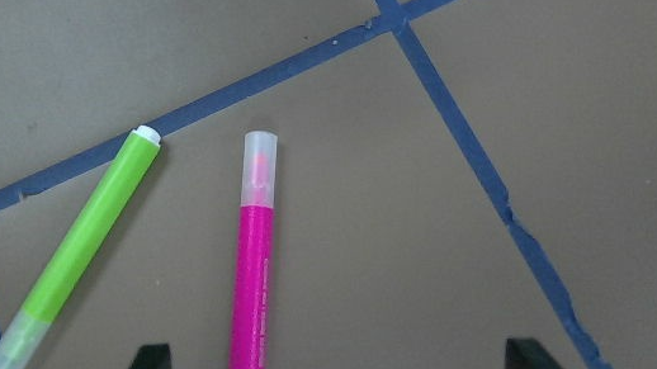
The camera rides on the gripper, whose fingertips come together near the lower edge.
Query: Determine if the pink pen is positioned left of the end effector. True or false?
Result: True.
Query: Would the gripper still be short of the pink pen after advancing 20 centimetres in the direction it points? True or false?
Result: False.
